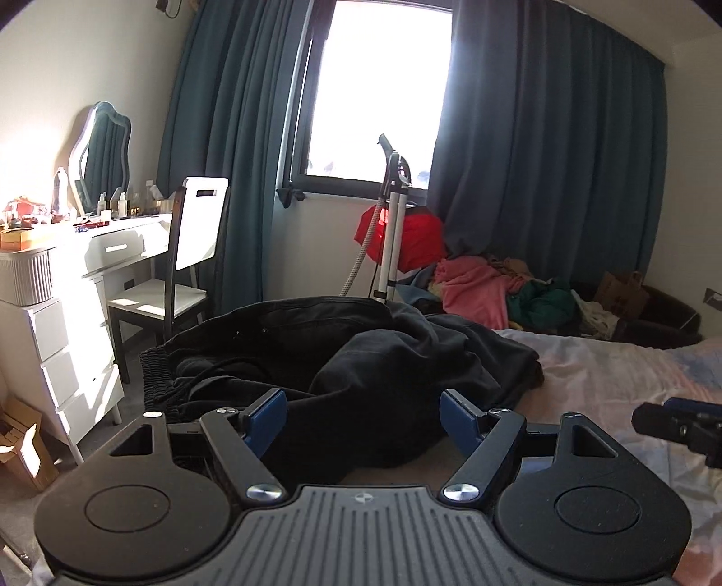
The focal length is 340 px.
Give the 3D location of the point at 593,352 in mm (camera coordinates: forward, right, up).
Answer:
(746, 603, -97)

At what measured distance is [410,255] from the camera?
1.453 metres

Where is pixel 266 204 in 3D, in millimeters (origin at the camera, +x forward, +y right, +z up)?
(1674, -534, 592)

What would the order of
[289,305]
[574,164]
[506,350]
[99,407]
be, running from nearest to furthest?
[289,305] < [506,350] < [99,407] < [574,164]

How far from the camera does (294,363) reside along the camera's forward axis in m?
0.465

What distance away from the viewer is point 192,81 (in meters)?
1.405

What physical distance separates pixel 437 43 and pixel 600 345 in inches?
70.79

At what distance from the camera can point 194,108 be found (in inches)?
57.49

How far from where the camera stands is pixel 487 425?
0.315ft

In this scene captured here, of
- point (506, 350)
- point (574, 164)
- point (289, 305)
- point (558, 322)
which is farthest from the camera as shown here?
point (574, 164)

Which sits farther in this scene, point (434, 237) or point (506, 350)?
point (434, 237)

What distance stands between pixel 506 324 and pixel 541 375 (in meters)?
0.740

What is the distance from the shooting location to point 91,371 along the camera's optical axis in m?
0.869

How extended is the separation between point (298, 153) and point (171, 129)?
2.675 feet

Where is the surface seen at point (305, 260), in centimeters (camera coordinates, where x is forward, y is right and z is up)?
(184.3, -34.0, 31.0)

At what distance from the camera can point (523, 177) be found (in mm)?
1573

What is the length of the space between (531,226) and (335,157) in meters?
1.166

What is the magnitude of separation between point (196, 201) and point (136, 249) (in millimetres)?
312

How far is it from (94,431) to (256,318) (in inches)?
45.07

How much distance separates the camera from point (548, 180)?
1.566m

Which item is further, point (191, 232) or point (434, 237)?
point (434, 237)

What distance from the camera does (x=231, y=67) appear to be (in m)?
1.410

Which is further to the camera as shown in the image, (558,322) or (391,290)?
(391,290)
